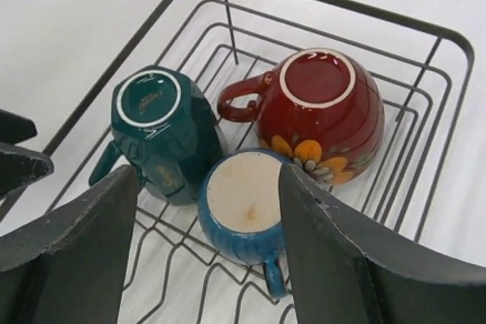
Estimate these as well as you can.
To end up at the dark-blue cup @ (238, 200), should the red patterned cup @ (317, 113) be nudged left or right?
left
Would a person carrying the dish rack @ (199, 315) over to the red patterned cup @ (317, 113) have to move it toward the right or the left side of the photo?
right
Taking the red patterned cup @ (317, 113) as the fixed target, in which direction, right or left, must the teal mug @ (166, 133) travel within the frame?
right
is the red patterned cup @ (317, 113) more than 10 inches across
no
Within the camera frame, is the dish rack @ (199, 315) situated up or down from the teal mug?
down
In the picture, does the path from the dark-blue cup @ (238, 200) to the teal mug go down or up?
up
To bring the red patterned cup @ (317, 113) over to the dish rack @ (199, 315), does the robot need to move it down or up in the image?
down
